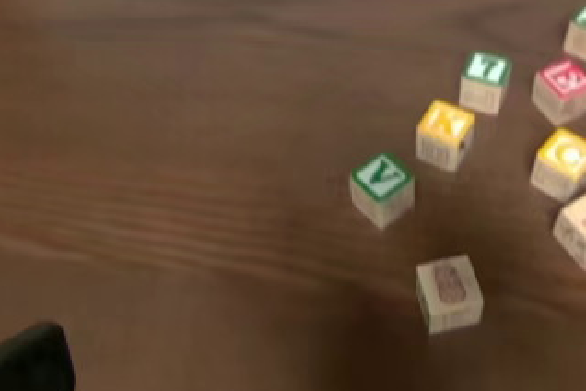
Q: What's the minimum gripper opening that fits around the yellow-topped cube at column 448, row 120? Tell me briefly.
A: Looks like 0.035 meters.
Q: For the log: distance between the yellow-topped cube at column 448, row 120 and the plain-topped cube at column 448, row 284? Tell me briefly.
A: 0.118 meters or so.
Q: How wide does the plain-topped cube at column 448, row 284 measure? Tell me briefly.
A: Looks like 0.033 meters.
Q: camera to the yellow-topped cube at column 448, row 120 distance pls
Tell me briefly.
A: I'd say 0.401 meters.
Q: depth from camera for the plain-topped cube at column 448, row 284
Tell me briefly.
A: Depth: 0.329 meters.
